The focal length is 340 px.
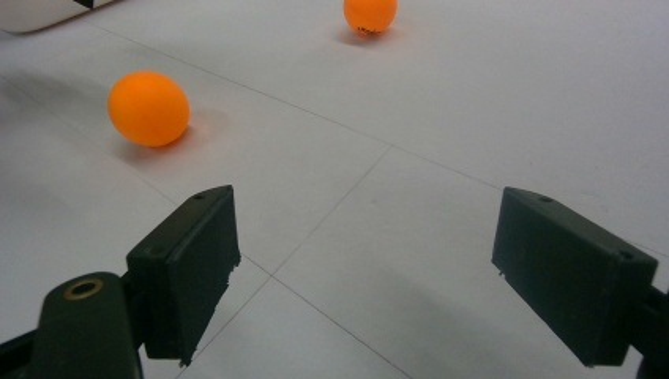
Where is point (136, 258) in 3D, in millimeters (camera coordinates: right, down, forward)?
(-37, 13, 64)

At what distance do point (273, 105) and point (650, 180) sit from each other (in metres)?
0.20

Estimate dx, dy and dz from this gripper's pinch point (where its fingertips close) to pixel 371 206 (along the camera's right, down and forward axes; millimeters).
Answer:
(9, -1, 46)

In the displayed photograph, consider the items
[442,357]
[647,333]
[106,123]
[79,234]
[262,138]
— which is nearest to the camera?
[647,333]

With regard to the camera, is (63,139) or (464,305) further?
(63,139)

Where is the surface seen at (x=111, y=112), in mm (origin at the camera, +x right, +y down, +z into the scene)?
(-114, -40, 174)

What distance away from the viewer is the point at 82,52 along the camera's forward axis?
0.29m

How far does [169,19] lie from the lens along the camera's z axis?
12.66 inches

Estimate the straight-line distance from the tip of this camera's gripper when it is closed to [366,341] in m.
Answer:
0.04

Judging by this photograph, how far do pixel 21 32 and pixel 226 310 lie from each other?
370 mm

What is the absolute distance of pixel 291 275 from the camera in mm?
137

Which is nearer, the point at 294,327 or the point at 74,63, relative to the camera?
the point at 294,327

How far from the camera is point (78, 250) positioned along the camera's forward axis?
153 mm

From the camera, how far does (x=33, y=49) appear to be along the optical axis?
0.981 feet

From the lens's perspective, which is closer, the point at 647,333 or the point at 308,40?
the point at 647,333

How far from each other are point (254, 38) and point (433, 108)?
0.17 meters

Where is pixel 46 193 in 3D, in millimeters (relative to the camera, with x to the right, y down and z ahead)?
(-151, 2, 179)

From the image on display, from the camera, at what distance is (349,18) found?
254 millimetres

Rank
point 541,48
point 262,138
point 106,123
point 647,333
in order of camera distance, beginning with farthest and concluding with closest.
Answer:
point 541,48 > point 106,123 > point 262,138 > point 647,333

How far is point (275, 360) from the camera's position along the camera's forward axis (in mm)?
116

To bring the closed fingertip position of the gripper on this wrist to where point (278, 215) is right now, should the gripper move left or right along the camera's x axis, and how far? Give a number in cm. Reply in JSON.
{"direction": "left", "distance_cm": 3.4}

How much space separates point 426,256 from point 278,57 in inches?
7.49

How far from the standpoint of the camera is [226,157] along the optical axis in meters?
0.19

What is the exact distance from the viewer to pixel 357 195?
0.534 feet

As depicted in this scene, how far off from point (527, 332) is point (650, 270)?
0.07 metres

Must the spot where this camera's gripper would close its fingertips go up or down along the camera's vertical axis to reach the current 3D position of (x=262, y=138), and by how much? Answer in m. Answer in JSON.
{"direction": "up", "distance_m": 0.038}

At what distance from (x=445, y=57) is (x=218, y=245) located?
21.5 centimetres
